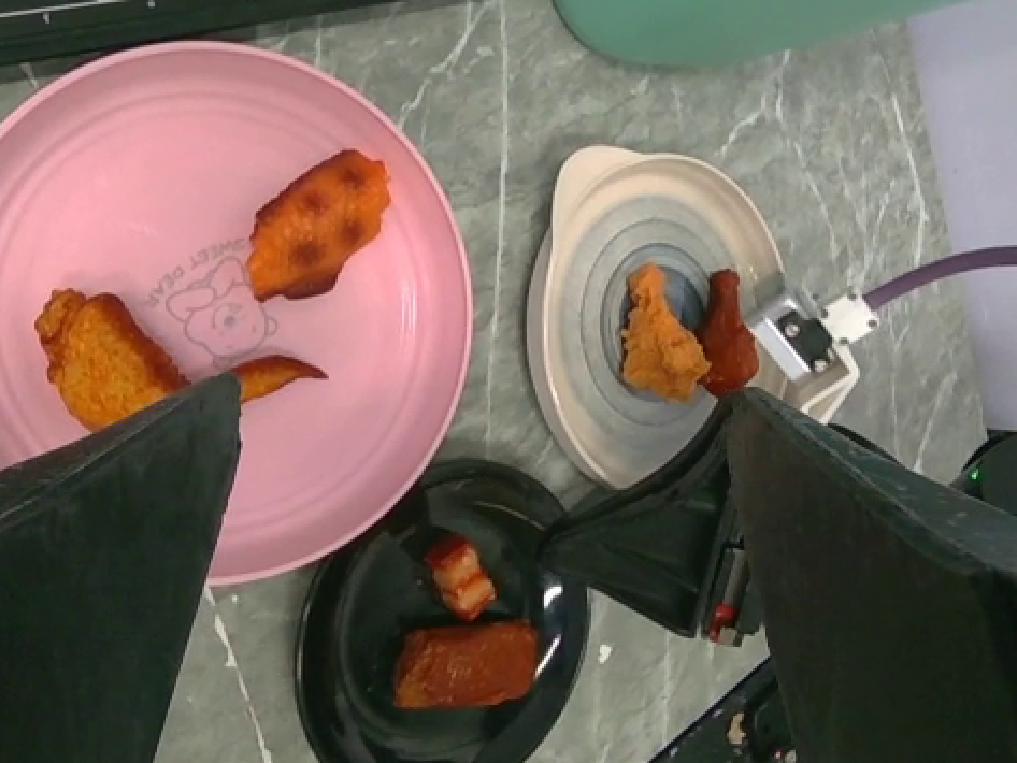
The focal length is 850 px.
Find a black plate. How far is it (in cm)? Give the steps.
Position in the image: (396, 757)
Endpoints: (319, 756), (536, 563)
Span in the image = √((536 - 319)² + (756 - 563)²) = 290 px
True span ≈ 12.8 cm
Depth = focal length · true span / span in the image = 850 · 12.8 / 290 = 37.5 cm
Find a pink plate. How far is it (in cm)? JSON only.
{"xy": [123, 181], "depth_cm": 30.9}
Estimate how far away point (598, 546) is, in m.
0.39
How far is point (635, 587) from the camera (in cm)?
38.4
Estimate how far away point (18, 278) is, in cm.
28.5
